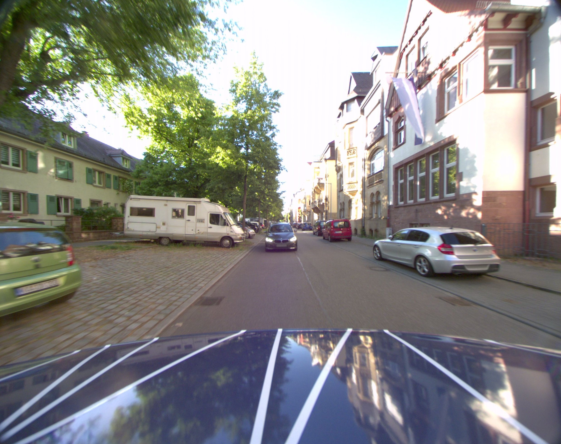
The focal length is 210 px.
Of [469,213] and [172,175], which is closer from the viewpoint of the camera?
[469,213]

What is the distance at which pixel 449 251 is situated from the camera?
17.4 feet

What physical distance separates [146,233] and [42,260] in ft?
31.2

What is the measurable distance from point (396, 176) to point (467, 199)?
5.76m

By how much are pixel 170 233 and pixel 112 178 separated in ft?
44.9

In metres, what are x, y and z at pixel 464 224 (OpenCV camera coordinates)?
(7.73, 0.10, 8.64)

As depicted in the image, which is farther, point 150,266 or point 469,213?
point 469,213

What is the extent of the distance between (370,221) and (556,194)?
1072 centimetres

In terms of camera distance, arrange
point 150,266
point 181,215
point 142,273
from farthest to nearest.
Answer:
point 181,215, point 150,266, point 142,273

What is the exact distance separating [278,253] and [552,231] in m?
10.5

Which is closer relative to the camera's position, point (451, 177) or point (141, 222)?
point (451, 177)

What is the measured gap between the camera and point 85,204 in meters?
17.2

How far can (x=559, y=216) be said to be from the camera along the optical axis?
697 cm

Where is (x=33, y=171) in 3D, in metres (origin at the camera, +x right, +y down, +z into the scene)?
(-16.23, -3.30, 13.58)

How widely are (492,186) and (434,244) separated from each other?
16.0 feet

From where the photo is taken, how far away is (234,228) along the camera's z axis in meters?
12.2

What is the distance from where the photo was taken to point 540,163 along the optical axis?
747cm

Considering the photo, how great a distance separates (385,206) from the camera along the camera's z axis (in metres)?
15.2

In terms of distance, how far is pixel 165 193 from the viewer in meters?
17.7

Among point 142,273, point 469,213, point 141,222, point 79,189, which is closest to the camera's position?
point 142,273

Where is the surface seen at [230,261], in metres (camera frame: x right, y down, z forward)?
(-2.21, 1.75, 9.01)

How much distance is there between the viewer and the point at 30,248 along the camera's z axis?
309 cm

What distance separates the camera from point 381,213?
1574cm
